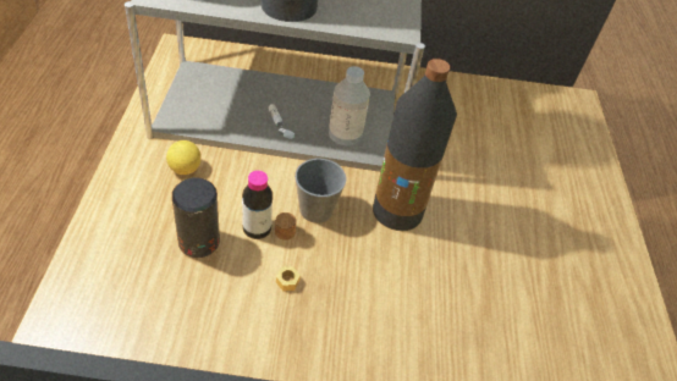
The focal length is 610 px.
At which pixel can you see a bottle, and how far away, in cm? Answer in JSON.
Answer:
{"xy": [414, 149], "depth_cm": 89.2}

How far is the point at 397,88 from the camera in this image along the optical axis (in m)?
1.239

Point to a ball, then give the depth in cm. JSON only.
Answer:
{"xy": [183, 158], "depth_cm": 102.1}

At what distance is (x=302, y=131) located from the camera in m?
1.144

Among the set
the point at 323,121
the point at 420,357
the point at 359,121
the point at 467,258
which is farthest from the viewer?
the point at 323,121

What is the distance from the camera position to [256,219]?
3.118ft

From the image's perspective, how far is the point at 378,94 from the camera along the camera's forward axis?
123.8 cm

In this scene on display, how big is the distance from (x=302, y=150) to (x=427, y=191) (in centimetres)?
25.8

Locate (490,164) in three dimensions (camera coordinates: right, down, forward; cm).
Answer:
(28.5, -5.0, 116.3)

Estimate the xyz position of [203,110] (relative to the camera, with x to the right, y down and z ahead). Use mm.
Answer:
(-258, -153, 1152)

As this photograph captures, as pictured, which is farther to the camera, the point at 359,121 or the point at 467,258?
the point at 359,121

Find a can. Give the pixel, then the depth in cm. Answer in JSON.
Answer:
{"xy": [196, 216], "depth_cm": 87.3}

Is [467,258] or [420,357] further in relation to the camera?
[467,258]

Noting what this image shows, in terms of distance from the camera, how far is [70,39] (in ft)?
7.548

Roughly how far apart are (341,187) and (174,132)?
0.348m

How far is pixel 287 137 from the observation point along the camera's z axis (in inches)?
44.15

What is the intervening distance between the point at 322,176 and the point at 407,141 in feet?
0.649

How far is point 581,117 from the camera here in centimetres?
128.3

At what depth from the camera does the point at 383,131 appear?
1.167 m

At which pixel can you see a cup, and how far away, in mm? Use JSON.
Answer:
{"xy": [319, 183], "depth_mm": 1041}

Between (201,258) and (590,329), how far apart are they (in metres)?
0.604
